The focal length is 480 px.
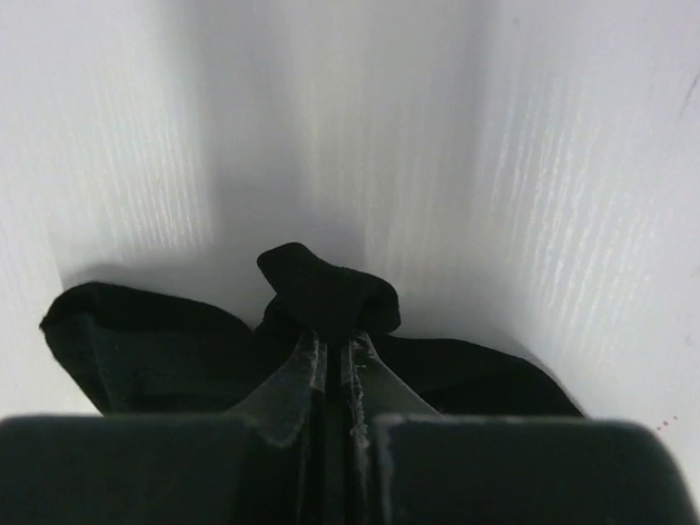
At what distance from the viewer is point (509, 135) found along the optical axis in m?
0.135

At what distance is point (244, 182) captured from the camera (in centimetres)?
14.2

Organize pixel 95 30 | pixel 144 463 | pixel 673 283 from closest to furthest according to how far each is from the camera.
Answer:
pixel 144 463 → pixel 95 30 → pixel 673 283

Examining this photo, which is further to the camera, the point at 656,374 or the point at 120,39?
the point at 656,374

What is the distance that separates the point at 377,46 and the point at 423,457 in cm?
11.6

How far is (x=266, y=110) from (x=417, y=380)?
9.8 cm

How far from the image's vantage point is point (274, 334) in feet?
0.528

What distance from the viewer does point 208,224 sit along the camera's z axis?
0.147 m

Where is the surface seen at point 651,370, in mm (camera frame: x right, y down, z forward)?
(105, 38, 169)

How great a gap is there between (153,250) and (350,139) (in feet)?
0.235

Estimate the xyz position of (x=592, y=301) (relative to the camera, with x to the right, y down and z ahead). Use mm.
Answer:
(79, 13, 157)

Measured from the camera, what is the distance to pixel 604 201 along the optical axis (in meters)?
0.142

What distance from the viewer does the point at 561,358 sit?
0.548 ft

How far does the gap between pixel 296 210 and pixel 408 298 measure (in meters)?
0.046

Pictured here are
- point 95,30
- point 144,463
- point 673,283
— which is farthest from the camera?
point 673,283

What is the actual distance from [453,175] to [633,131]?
0.050m

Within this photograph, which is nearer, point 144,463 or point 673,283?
point 144,463

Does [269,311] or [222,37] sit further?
[269,311]

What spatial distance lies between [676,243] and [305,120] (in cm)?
11.7

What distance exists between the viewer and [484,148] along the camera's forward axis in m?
0.136

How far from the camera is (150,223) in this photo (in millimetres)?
147

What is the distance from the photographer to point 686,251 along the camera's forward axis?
0.149m

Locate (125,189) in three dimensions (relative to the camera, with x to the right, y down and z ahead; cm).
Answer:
(-6.8, -2.2, 14.3)
